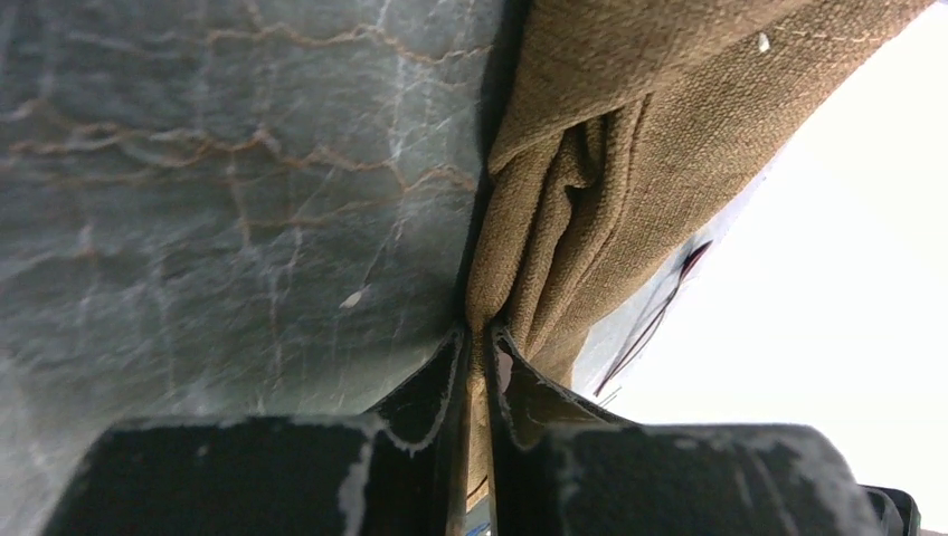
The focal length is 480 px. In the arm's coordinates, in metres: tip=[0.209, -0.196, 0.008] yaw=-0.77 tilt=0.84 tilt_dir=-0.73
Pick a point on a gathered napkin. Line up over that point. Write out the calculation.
Gathered napkin: pixel (629, 89)
Going straight down, the gripper lands at: (465, 322)
Gap right in the image ~ 0.019 m
Gap up in the image ~ 0.080 m
Image right, in the arm's axes = (cos(yaw), sin(yaw)) = (cos(-0.77), sin(-0.77)) = (0.718, -0.696)
Image up, in the arm's axes = (-sin(yaw), cos(yaw)) = (0.696, 0.718)
Move = gap right * image right + gap up * image up = 0.019 * (0.718, -0.696) + 0.080 * (0.696, 0.718) = (0.069, 0.044) m
Target = tip + move = (0.209, -0.196) + (0.069, 0.044) = (0.278, -0.152) m
Length of the move = sqrt(0.069**2 + 0.044**2) = 0.082 m
Already lined up (within 0.02 m)? 0.082 >= 0.02, so no
